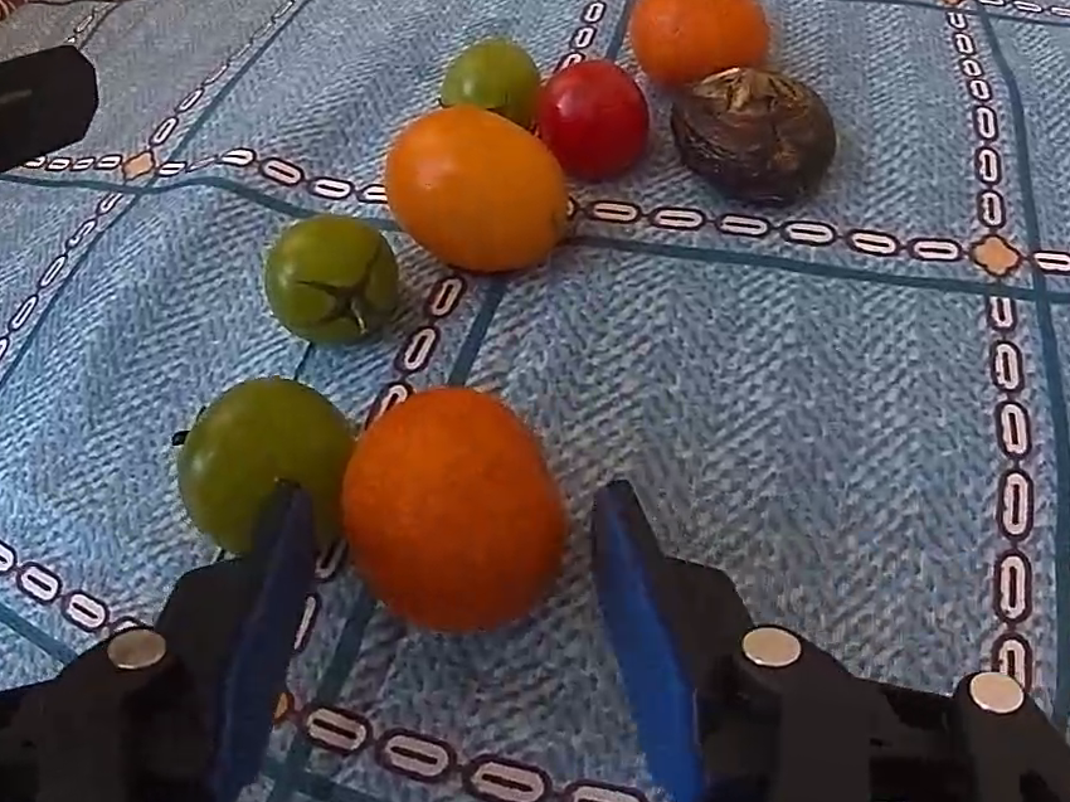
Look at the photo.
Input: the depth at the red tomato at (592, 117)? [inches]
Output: Maybe 7.2 inches.
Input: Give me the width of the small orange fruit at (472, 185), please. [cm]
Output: 4.4 centimetres wide.
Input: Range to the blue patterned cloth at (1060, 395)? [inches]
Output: Roughly 4.7 inches from the viewpoint.
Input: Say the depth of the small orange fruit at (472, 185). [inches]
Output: 6.5 inches or so.
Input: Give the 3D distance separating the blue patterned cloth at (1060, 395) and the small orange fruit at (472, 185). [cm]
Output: Around 13.5 centimetres, point to point.
